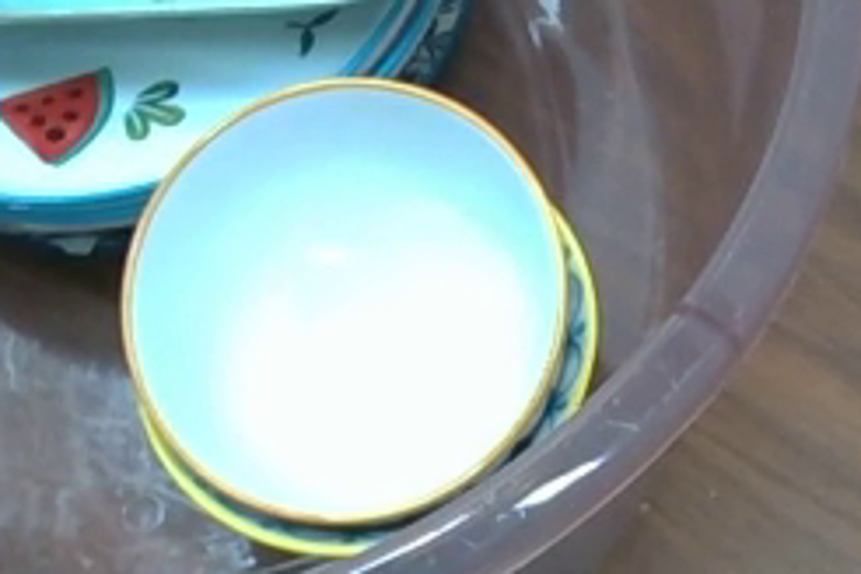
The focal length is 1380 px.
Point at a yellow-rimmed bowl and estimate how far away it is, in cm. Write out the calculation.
Location: (348, 285)
Opposite edges: (124, 304), (568, 304)
Apparent size = 568 - 124 = 444 px
Actual size ~ 11.1 cm
Depth = focal length * actual size / apparent size = 1380 * 11.1 / 444 = 34.5 cm
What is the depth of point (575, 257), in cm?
35.1
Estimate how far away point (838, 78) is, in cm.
25.6
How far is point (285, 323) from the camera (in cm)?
34.9
